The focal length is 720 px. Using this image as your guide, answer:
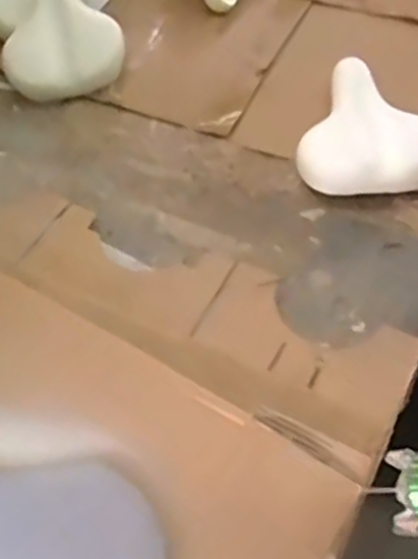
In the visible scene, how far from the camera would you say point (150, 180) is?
103.2cm

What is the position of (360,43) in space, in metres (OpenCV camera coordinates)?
(0.253, -0.397, 1.251)

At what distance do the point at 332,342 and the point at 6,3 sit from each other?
838 mm

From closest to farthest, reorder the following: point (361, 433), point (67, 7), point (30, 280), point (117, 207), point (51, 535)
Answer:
1. point (51, 535)
2. point (361, 433)
3. point (30, 280)
4. point (117, 207)
5. point (67, 7)

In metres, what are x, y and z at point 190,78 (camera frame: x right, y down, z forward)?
(-0.032, -0.336, 1.220)

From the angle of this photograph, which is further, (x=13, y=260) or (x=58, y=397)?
(x=13, y=260)

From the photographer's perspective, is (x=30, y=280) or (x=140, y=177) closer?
(x=30, y=280)

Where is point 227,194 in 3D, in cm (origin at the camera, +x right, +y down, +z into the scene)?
(2.4, -11.7, 101.4)

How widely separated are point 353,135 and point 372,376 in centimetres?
36.0

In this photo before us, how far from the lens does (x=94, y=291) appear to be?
86.3 centimetres

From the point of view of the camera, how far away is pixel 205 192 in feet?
3.340

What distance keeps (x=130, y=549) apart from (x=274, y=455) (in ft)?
0.551

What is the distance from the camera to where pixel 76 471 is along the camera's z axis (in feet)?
2.326

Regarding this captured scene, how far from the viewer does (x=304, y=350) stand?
32.45 inches

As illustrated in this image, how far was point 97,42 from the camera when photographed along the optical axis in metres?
1.143

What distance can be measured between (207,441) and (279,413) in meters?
0.081

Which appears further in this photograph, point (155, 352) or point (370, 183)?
point (370, 183)

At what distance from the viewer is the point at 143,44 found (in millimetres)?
1252

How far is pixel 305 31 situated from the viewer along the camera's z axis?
129.4 centimetres

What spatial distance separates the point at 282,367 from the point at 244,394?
6.1cm

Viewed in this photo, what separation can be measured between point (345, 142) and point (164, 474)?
0.528 meters

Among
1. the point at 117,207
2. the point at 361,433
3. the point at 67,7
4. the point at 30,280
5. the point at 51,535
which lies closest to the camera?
the point at 51,535

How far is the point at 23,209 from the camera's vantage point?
97.1cm
